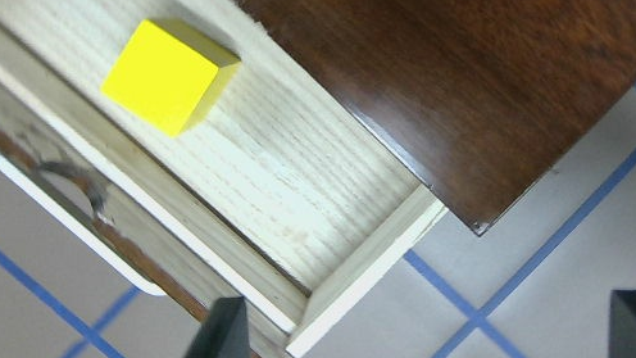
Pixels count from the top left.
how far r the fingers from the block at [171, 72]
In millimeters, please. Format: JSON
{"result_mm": 224}
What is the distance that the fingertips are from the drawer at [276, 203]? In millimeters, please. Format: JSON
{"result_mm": 245}
